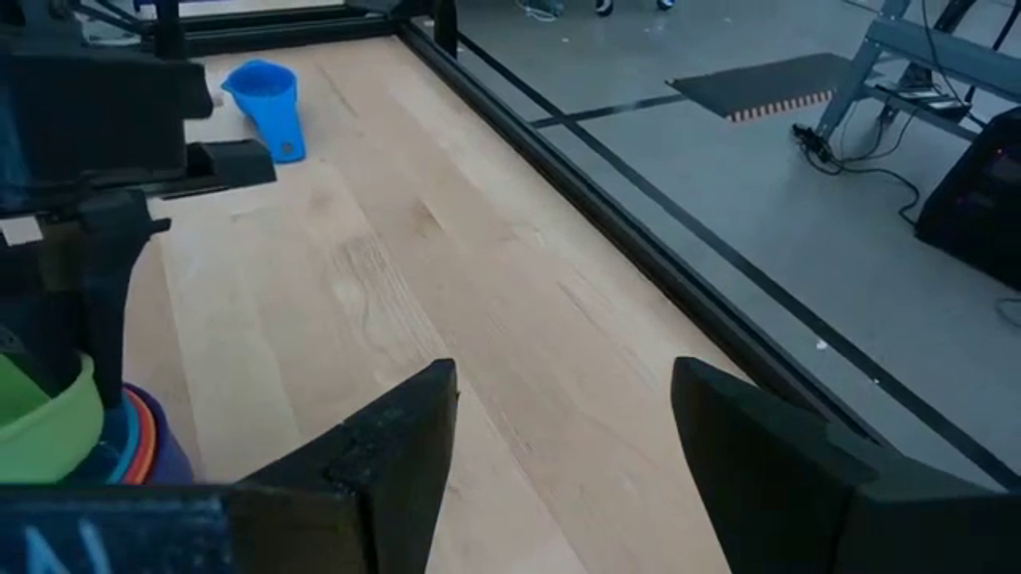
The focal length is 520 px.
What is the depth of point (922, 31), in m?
2.099
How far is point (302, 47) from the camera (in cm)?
62.2
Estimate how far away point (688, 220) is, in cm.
190.7
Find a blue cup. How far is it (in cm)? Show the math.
Position in the image: (268, 104)
Endpoints: (253, 125), (297, 93)
Span in pixels = √((297 − 253)² + (125 − 93)²) = 54 px
True span ≈ 4.9 cm
Depth = focal length × true span ÷ span in pixels = 520 × 4.9 ÷ 54 = 47.2 cm
